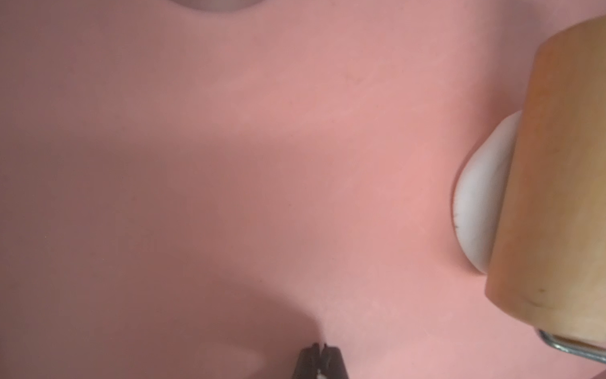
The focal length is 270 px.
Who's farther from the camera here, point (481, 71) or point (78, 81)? Point (481, 71).
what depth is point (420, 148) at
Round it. 10cm.
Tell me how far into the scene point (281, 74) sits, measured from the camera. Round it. 9cm.
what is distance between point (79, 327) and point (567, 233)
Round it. 15cm.
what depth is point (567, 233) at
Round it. 8cm.
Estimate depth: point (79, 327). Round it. 7cm.
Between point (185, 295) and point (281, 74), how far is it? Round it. 7cm.
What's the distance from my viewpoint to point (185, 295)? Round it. 8cm.
